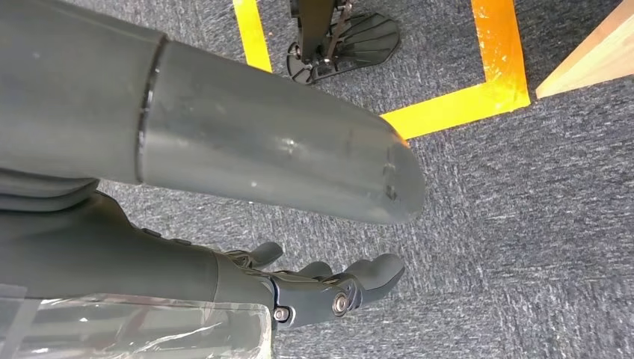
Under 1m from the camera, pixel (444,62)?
Yes.
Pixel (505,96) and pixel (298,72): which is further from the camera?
pixel (298,72)
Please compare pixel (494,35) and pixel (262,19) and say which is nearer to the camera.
pixel (494,35)
